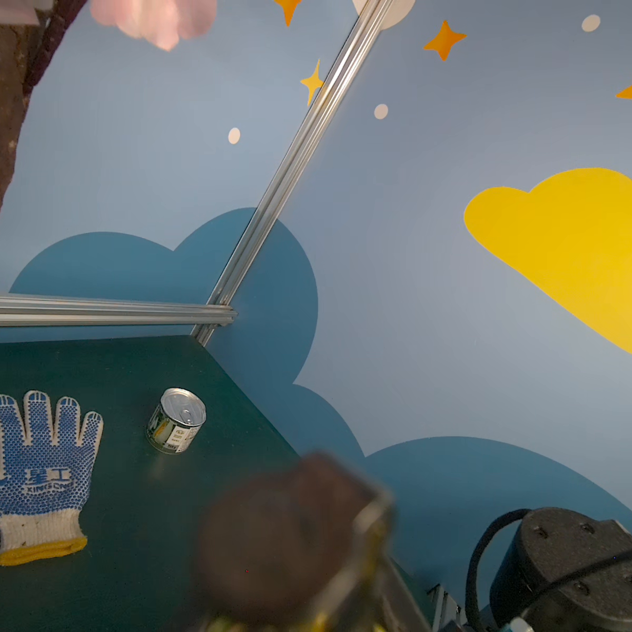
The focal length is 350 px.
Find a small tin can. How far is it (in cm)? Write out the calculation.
Pixel: (178, 417)
Opposite edges: (155, 411), (197, 432)
Apparent size = sqrt((197 - 155)**2 + (432 - 411)**2) = 47 px
Real size ~ 6.5 cm
Depth = focal length * real size / apparent size = 350 * 6.5 / 47 = 48.4 cm
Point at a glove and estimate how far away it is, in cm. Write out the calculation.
Pixel: (27, 485)
Opposite edges: (24, 416), (52, 556)
Apparent size = sqrt((52 - 24)**2 + (556 - 416)**2) = 143 px
Real size ~ 16.4 cm
Depth = focal length * real size / apparent size = 350 * 16.4 / 143 = 40.1 cm
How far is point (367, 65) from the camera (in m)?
0.636
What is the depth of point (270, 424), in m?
0.727
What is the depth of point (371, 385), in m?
0.682
